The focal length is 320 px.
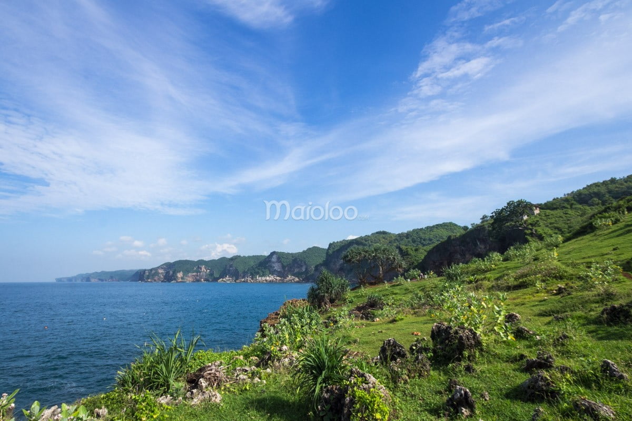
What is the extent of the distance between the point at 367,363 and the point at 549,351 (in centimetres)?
499

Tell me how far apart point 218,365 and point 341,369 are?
5026 millimetres

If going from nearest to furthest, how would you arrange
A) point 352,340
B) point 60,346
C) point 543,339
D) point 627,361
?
point 627,361
point 543,339
point 352,340
point 60,346

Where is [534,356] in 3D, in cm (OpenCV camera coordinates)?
(591, 394, 862)

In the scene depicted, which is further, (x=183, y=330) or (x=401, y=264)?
(x=401, y=264)

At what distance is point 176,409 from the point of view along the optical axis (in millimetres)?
8656

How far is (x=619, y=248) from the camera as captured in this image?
21656 millimetres

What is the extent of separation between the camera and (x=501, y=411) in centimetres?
640

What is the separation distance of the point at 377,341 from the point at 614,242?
2244 cm

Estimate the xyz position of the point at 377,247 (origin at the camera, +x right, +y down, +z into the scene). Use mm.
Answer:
(12541, 7418, 64625)

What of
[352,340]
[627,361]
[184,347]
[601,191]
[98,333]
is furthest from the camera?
[601,191]

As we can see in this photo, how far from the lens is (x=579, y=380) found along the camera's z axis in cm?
672

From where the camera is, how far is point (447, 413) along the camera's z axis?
663 centimetres

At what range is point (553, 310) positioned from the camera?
13.2 m

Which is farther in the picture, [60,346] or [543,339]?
[60,346]

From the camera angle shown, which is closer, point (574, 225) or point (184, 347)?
point (184, 347)

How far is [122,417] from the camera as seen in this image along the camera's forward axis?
321 inches

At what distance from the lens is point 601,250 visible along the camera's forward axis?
22.8m

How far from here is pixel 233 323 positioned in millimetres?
42281

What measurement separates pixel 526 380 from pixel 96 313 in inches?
2663

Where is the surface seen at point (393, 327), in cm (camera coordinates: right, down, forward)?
(406, 616, 1677)

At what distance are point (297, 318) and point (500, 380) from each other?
411 inches

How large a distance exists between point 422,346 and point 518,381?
2.87 m
